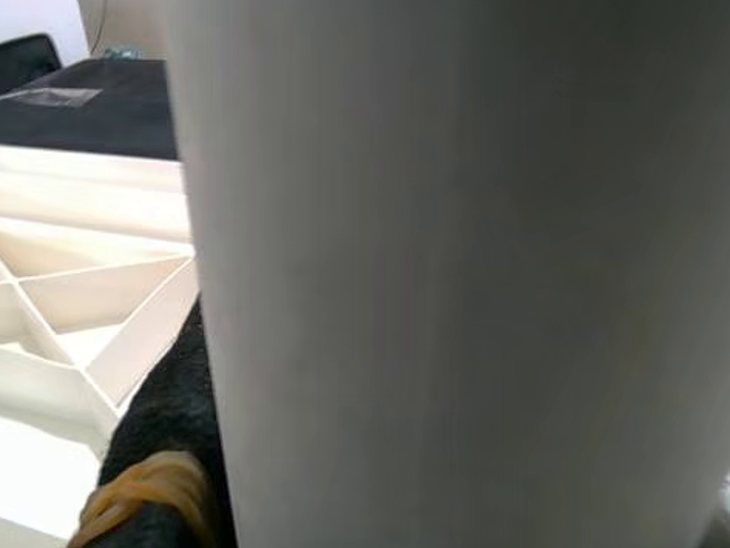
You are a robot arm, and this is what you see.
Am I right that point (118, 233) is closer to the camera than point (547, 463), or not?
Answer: Nope.
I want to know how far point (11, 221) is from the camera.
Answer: 0.404 m.
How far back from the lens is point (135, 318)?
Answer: 0.306 m.
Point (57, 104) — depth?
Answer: 0.691 m.
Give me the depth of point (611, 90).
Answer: 0.046 m.
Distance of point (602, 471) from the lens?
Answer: 0.060 m.
